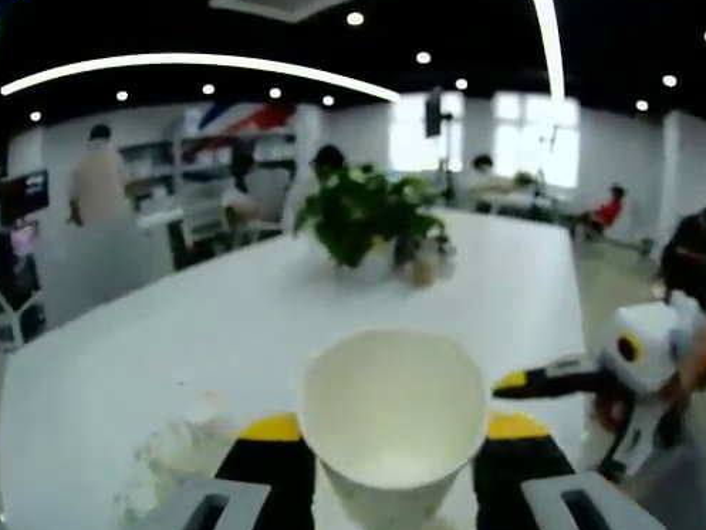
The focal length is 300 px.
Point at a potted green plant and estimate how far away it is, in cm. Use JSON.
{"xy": [361, 215], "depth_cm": 67.3}
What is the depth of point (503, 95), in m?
4.472
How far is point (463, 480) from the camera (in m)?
0.289
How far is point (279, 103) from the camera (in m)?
5.158
